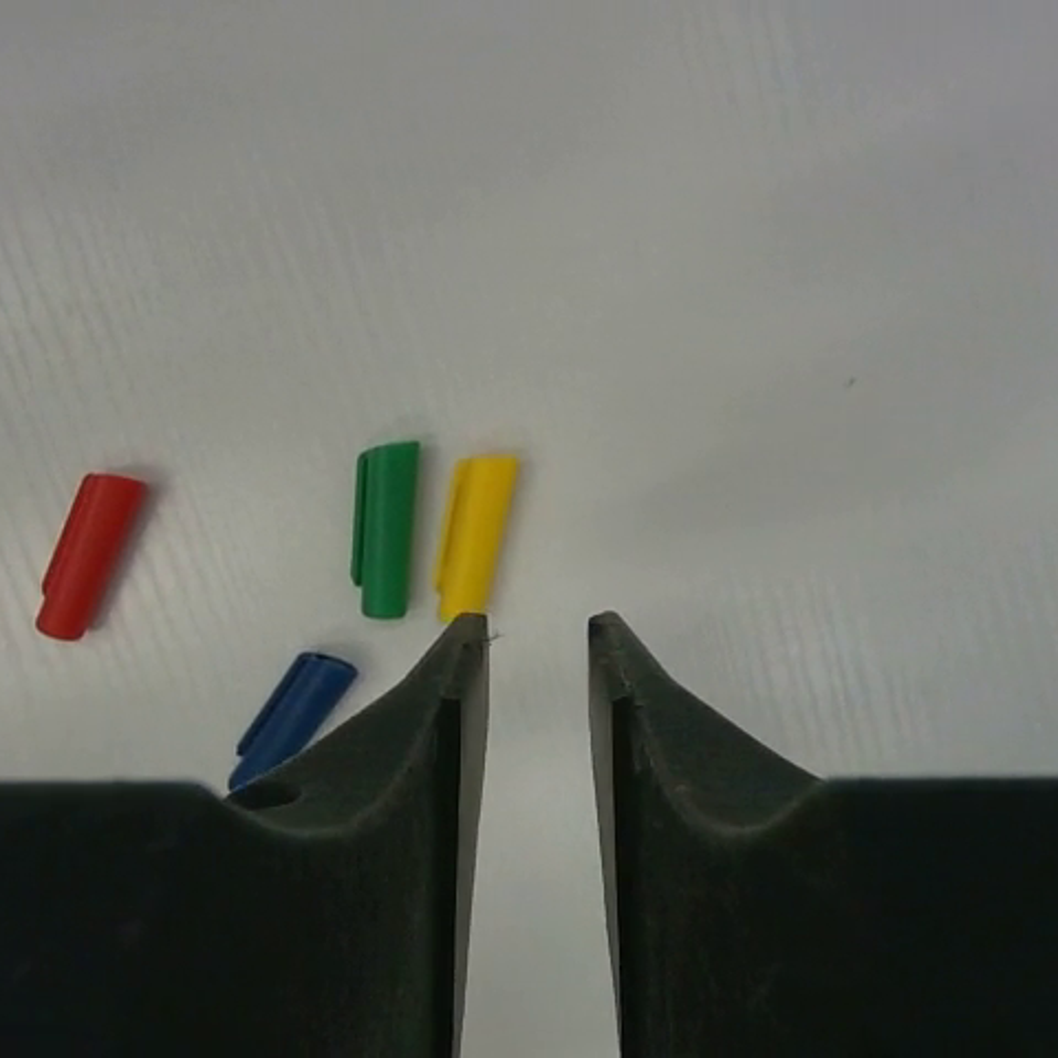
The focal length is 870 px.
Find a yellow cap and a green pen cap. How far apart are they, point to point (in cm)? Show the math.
Yellow cap: pixel (481, 486), depth ≈ 19.9 cm
Green pen cap: pixel (384, 516), depth ≈ 19.9 cm
Difference in the image plane ≈ 2.3 cm
Depth difference = 19.9 − 19.9 = 0.0 cm
Total distance = √(difference in the image plane² + depth difference²) = √(2.3² + 0.0²) = 2.3 cm
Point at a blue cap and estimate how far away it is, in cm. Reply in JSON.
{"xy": [316, 682], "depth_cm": 20.3}
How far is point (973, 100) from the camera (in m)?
0.20
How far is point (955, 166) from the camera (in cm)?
20.2
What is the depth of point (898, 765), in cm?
22.2
